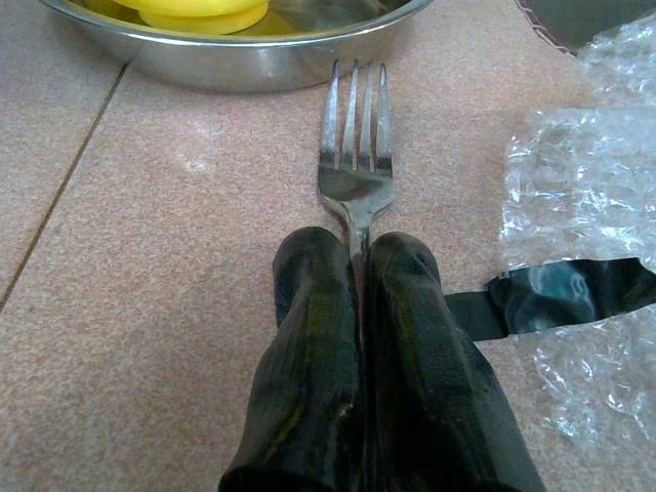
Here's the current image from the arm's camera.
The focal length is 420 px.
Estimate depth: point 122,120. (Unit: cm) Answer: about 13.9 cm
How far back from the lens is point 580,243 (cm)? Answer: about 10.2 cm
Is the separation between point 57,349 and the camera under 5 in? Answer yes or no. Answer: yes
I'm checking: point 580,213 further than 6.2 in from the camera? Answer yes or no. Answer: no
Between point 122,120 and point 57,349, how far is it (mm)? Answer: about 80 mm
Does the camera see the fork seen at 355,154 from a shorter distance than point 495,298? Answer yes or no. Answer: no
